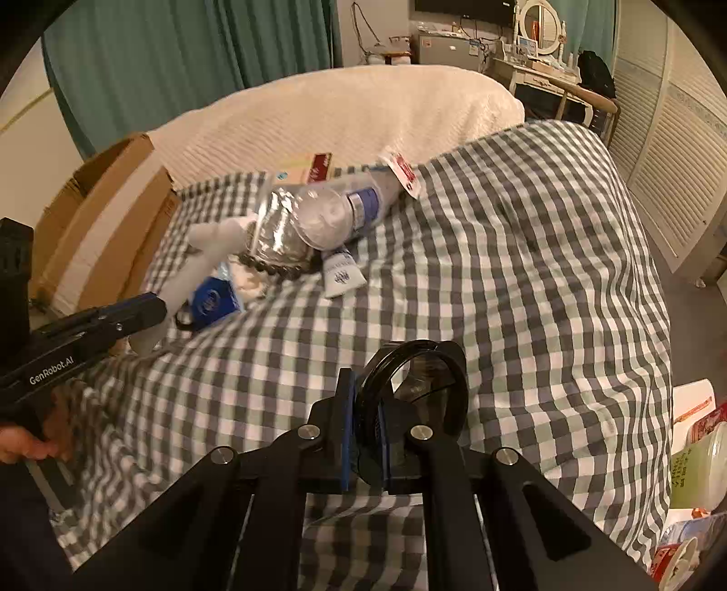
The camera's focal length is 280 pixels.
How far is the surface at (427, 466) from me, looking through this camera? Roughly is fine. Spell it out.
sixty-six millimetres

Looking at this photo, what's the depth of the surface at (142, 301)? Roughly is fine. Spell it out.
one hundred thirty-nine millimetres

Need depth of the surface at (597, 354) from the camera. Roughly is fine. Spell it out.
one hundred thirty millimetres

